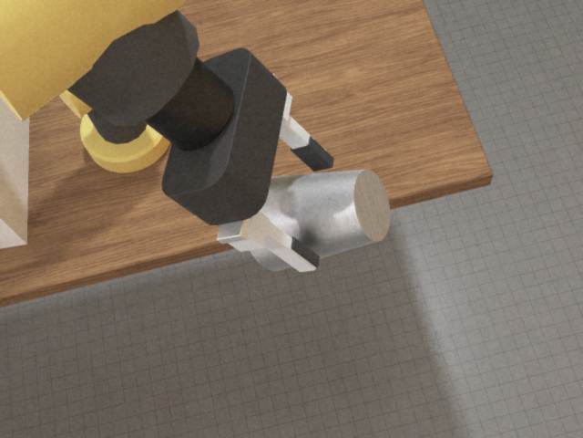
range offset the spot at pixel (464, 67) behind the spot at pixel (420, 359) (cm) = 33.2
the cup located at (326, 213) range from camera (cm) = 47.2
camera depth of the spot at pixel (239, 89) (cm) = 41.7
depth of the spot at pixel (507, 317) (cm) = 170.2
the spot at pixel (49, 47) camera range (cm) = 31.4
